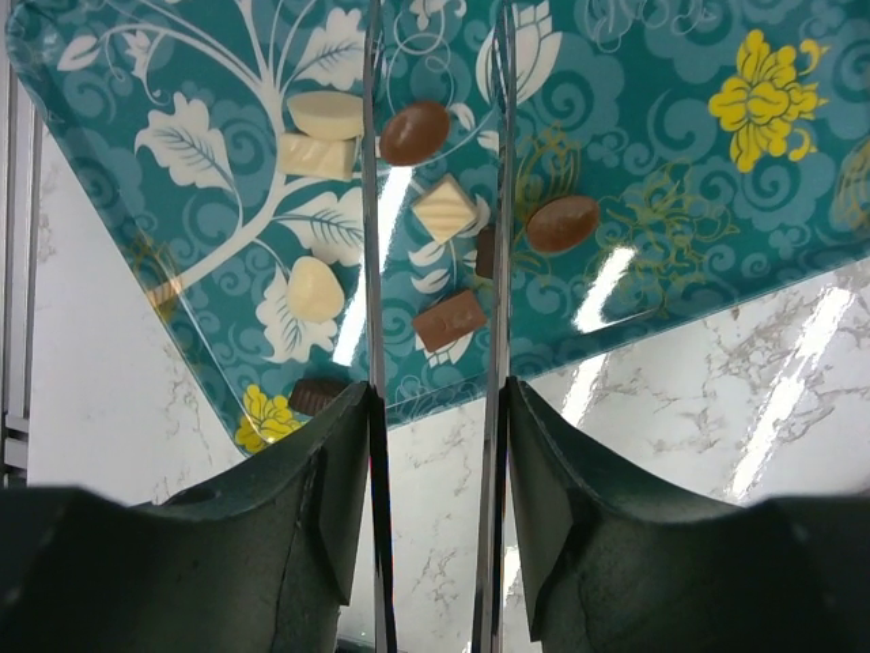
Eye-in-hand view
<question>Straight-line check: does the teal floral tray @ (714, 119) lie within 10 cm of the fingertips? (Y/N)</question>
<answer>N</answer>
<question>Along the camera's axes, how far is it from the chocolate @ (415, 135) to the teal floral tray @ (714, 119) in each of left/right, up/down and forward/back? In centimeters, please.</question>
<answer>right: 14, up: 1 and forward: 1</answer>
